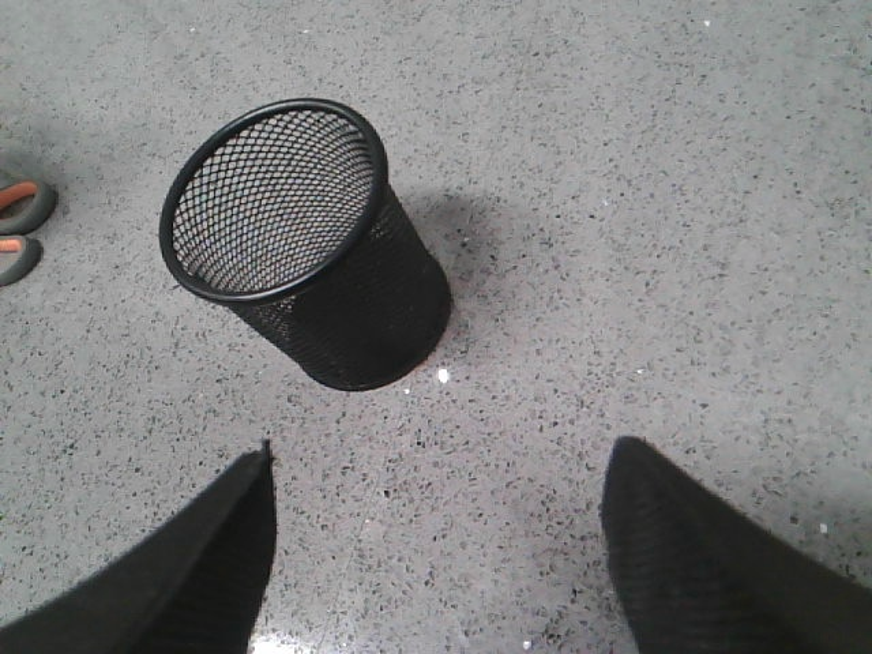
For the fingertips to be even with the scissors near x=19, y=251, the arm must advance 11.6 in.
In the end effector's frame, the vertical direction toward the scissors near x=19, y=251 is down.
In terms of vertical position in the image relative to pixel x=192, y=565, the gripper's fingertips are further up.
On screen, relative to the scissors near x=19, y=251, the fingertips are lower.
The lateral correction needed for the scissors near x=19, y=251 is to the left.
